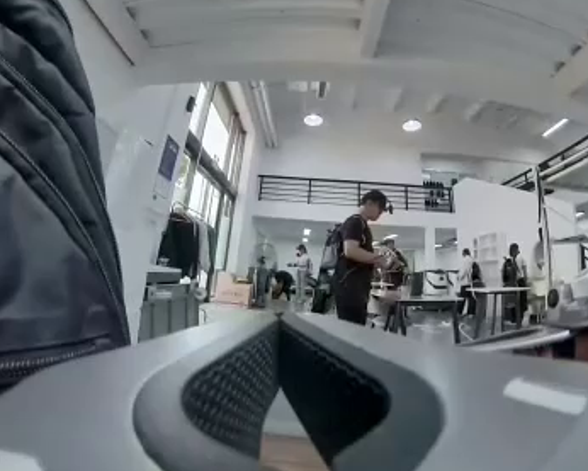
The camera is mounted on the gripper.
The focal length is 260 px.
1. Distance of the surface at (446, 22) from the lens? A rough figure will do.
Maybe 1.3m.
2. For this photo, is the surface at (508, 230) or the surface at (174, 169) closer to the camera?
Should be the surface at (174, 169).
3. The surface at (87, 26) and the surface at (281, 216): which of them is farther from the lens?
The surface at (281, 216) is more distant.
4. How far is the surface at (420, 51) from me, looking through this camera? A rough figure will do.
It's 1.6m away.
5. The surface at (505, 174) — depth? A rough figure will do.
Its depth is about 6.9m.
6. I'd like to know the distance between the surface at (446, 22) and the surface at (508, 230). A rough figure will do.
6.6m
